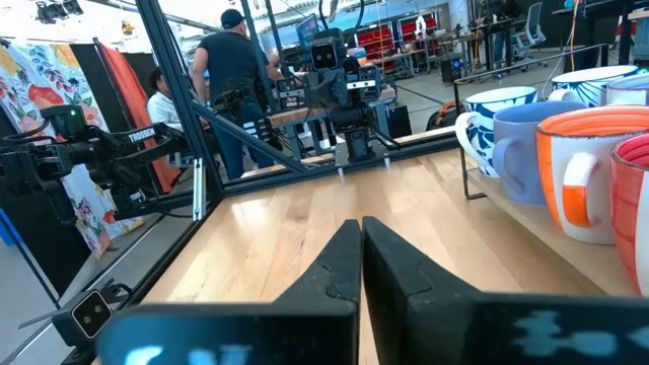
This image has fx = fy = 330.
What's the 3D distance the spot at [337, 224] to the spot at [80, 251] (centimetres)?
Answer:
275.1 centimetres.
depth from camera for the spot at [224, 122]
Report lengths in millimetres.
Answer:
736 millimetres.
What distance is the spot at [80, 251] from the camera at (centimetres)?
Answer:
249.3 centimetres.
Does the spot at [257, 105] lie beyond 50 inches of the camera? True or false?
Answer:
True.
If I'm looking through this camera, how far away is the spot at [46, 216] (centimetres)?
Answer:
229.7 centimetres.
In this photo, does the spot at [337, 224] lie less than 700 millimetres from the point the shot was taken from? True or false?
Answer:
True.
